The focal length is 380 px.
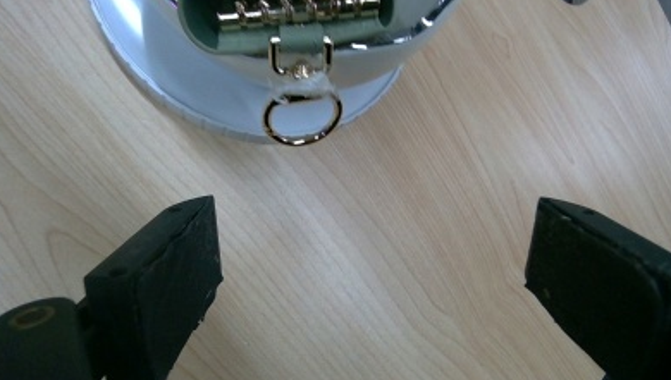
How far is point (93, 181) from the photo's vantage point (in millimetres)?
169

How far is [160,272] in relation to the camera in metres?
0.067

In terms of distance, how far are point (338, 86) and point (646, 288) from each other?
4.35 inches

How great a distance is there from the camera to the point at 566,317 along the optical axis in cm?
8.0

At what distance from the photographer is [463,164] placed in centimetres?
23.8

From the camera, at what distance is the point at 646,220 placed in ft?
0.964

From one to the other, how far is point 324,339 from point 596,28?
0.311 metres

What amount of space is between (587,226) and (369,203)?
14.3cm

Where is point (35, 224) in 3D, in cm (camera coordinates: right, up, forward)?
(-12.9, -1.5, 16.1)

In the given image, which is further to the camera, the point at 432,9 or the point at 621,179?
the point at 621,179

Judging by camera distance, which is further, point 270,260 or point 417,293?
point 417,293

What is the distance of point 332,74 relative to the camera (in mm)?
130

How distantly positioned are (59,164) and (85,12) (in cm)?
7.2

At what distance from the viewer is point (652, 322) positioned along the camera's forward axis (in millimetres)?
60

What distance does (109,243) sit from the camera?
0.169 metres

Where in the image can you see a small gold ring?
(303, 121)

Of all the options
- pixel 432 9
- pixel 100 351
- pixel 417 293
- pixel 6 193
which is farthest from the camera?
pixel 417 293

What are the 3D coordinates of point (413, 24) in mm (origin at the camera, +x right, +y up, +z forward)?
(27, 56, 126)
